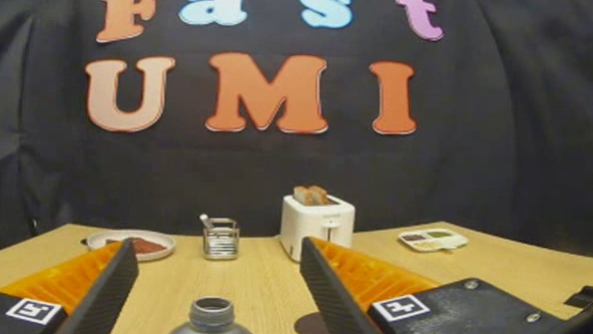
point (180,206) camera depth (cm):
101.2
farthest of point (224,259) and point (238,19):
point (238,19)
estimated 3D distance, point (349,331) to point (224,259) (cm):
73.9
